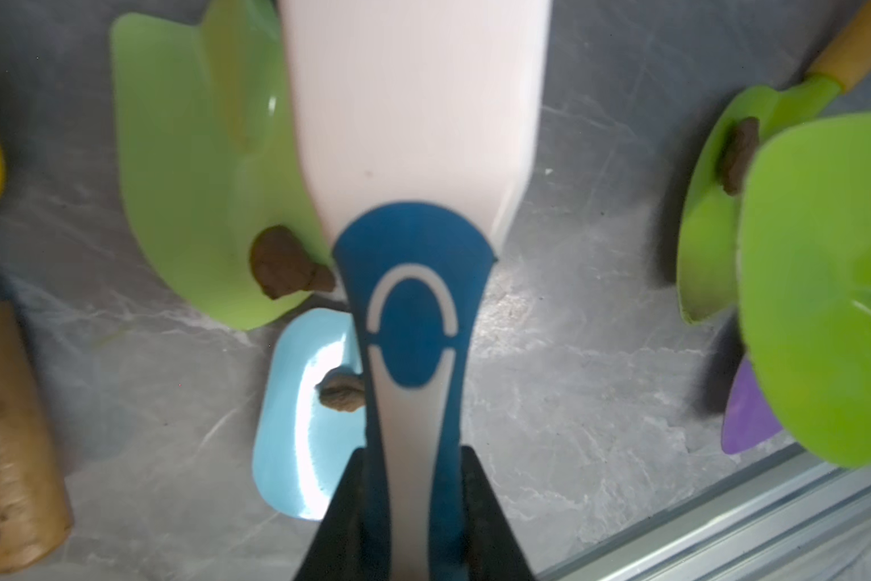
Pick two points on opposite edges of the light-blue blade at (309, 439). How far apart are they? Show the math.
Physical span ≈ 8.4 cm
Edges: (294, 518), (335, 310)
Apparent span = √((335 − 294)² + (518 − 310)²) = 212 px
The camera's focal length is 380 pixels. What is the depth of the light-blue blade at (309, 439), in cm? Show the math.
Depth = focal length × physical span / apparent span = 380 × 8.4 / 212 = 15.1 cm
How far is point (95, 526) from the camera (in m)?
0.16
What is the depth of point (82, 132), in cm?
12.4
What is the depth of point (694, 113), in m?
0.17
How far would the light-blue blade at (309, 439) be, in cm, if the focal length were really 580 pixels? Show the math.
Depth = focal length × physical span / apparent span = 580 × 8.4 / 212 = 23.0 cm
